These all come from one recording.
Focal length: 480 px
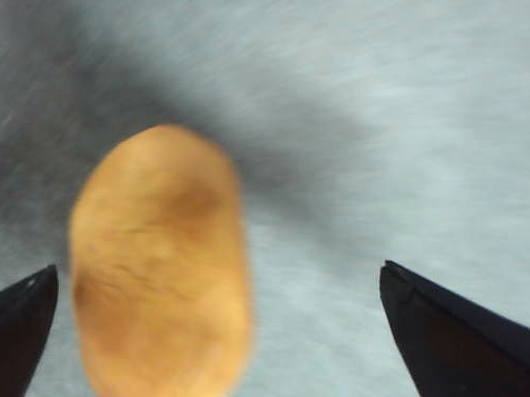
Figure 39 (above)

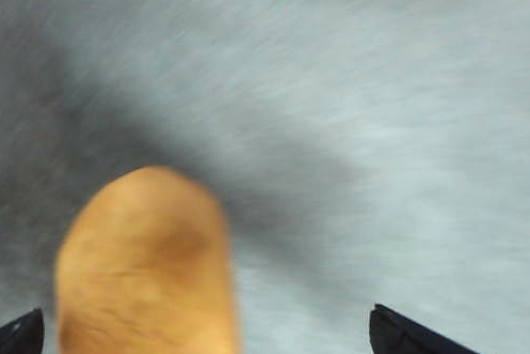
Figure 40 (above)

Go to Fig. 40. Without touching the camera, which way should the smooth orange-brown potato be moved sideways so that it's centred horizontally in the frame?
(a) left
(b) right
b
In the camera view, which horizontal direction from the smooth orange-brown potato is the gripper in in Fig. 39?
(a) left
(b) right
b
